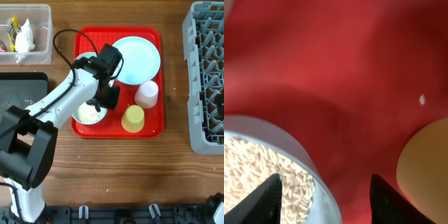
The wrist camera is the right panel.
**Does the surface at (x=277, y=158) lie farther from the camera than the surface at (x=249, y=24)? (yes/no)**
yes

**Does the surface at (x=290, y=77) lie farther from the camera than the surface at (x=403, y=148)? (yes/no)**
no

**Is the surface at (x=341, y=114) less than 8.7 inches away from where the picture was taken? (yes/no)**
yes

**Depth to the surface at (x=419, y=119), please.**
The surface at (x=419, y=119) is at a depth of 5.4 inches.

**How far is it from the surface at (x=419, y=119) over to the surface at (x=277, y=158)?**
Between the surface at (x=419, y=119) and the surface at (x=277, y=158), the distance is 3.8 inches.

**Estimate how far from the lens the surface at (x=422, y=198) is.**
From where the picture was taken, the surface at (x=422, y=198) is about 4.8 inches away.

